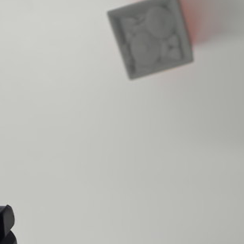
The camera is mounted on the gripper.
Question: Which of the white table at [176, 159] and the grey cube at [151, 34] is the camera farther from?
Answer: The white table is the farther one.

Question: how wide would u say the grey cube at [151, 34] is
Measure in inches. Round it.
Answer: About 2 in across.

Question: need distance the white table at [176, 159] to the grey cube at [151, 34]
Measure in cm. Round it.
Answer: It's about 18 cm.

